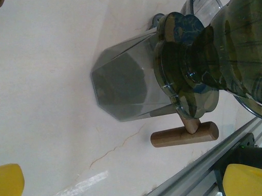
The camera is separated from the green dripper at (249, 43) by 11 centimetres.
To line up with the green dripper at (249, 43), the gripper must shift right.
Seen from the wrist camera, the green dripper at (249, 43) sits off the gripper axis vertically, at 5 centimetres up.
